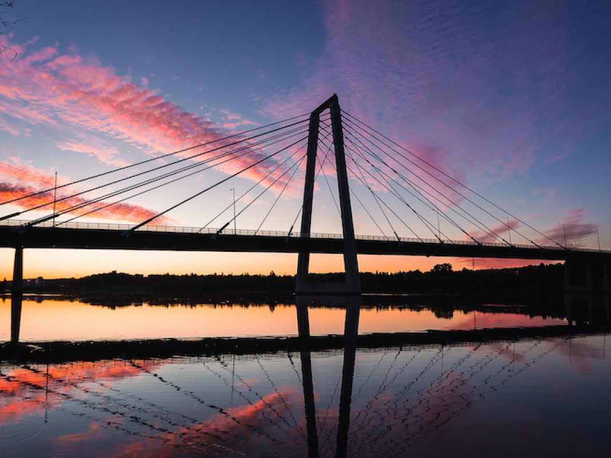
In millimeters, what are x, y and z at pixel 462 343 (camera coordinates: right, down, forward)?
(7812, 5707, 24856)

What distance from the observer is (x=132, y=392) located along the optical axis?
13210mm

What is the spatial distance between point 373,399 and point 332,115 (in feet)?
217

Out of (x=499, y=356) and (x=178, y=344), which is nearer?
(x=499, y=356)

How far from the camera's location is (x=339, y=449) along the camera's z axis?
27.3ft

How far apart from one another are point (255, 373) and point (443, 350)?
999cm

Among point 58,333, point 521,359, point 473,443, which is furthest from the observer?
point 58,333

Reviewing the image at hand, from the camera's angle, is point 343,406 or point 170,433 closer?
point 170,433

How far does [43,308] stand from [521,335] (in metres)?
57.7

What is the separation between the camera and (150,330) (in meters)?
33.3

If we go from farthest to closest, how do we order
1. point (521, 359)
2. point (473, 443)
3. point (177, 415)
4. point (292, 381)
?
1. point (521, 359)
2. point (292, 381)
3. point (177, 415)
4. point (473, 443)

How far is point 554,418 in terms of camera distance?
417 inches

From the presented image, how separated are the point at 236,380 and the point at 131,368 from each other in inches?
185

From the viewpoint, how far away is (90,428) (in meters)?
9.62

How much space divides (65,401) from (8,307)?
6420 centimetres

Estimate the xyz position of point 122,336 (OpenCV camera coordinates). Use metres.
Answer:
(-10.80, 6.32, 28.93)

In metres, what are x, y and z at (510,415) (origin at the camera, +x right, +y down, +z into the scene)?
(4.42, 4.02, 10.82)

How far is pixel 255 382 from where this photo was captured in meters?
14.6

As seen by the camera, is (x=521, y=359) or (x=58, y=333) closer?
(x=521, y=359)

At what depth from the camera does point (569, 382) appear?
584 inches

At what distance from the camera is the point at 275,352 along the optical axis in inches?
860

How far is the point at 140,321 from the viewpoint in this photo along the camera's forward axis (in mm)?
41645

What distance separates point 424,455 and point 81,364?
1487cm
